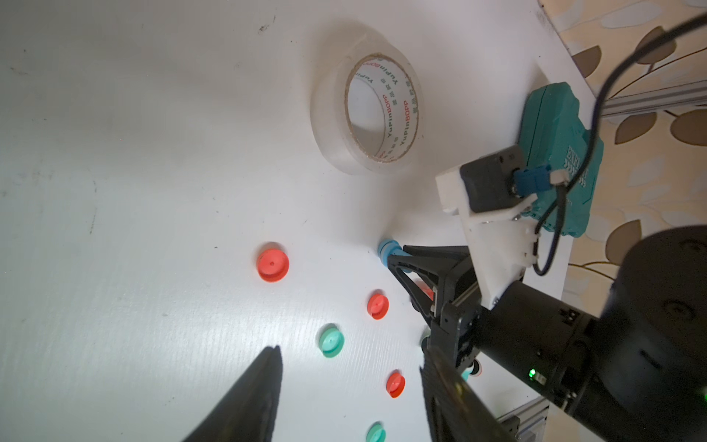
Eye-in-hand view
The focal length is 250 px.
**Question:** Could you check whether the gripper is right or left of the red round cap seen at column 273, row 261 in this image?
**Answer:** Right.

**Question:** What vertical direction in the picture is the red round cap seen at column 273, row 261 from the tape roll, up or down?
**Answer:** Down.

**Question:** Is it true that advancing the gripper 50 millimeters would make its fingertips overshoot the red round cap seen at column 273, row 261?
**Answer:** No.

**Question:** In this photo, is the gripper on the left or the right side of the tape roll?
**Answer:** Left.

